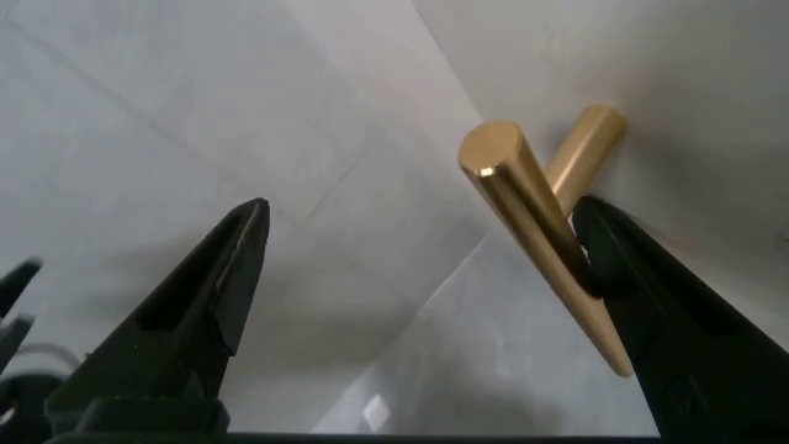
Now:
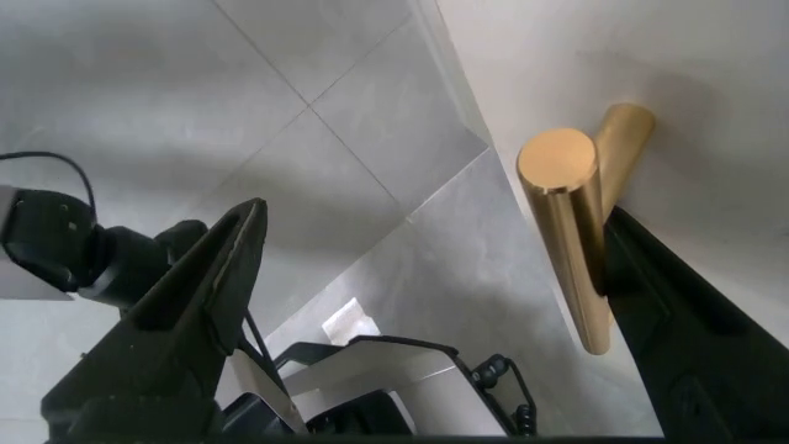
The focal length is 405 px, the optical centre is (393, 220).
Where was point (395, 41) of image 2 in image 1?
[376, 154]
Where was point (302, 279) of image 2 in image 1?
[319, 390]
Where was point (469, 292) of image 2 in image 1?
[490, 392]
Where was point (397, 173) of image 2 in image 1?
[400, 272]
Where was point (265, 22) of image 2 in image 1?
[250, 160]
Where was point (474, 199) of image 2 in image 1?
[482, 288]
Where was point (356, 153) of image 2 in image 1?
[356, 259]
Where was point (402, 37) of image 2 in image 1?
[382, 150]
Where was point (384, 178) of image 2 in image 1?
[387, 279]
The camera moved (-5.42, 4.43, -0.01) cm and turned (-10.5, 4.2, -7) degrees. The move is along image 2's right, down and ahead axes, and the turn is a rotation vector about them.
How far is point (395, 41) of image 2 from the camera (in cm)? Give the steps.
Same point in image 1: (376, 154)
Lens distortion: small
Corrected for the turn = (376, 154) rotated by (10.5, -4.2, 7) degrees = (358, 71)
Shift in x = 358 - 395 = -37 px
Pixels from centre = 358 - 393 = -35 px
Depth = (focal length * move right - pixels from centre * move ahead) / shift = (405 * (-5.42) - (-35) * (-0.01)) / (-37) = (-2195.1 - 0.35) / (-37) = -2195.45 / (-37) = 59.3 cm
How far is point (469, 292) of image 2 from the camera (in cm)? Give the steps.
Same point in image 1: (490, 392)
Lens distortion: small
Corrected for the turn = (490, 392) rotated by (10.5, -4.2, 7) degrees = (439, 316)
Shift in x = 439 - 469 = -30 px
Pixels from centre = 439 - 393 = 46 px
Depth = (focal length * move right - pixels from centre * move ahead) / shift = (405 * (-5.42) - 46 * (-0.01)) / (-30) = (-2195.1 - (-0.46)) / (-30) = -2194.64 / (-30) = 73.2 cm
